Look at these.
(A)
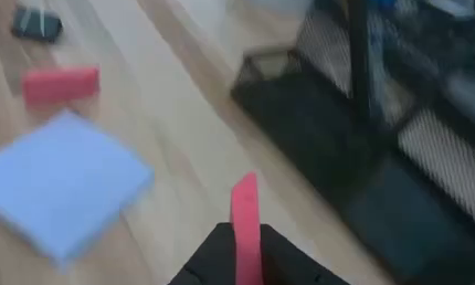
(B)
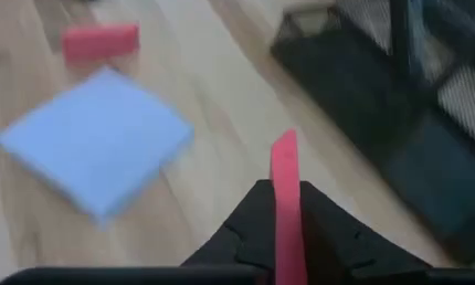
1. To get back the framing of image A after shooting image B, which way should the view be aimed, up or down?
Up
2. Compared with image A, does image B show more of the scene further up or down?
Down
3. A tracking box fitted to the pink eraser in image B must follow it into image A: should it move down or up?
Down
